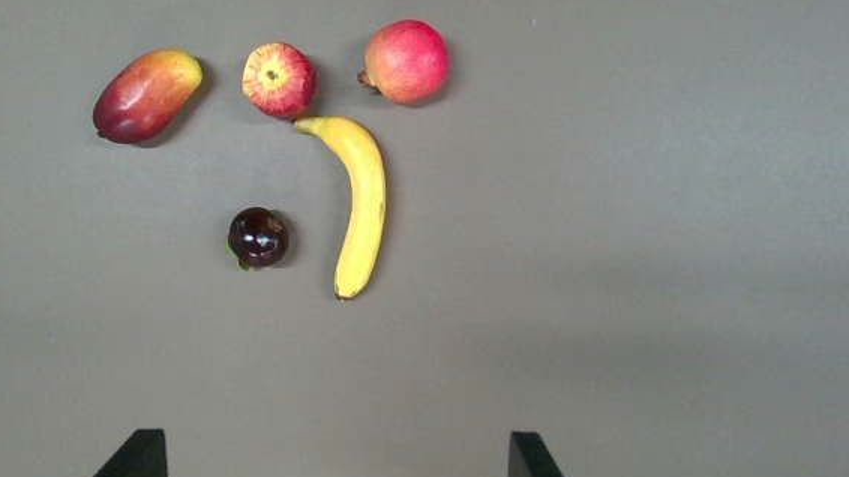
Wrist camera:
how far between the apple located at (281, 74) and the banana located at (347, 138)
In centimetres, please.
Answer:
About 8.7 cm apart.
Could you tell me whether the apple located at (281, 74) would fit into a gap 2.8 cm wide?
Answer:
no
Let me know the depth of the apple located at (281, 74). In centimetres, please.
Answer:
About 54.0 cm.
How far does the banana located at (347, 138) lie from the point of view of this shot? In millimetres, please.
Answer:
571 mm from the camera.
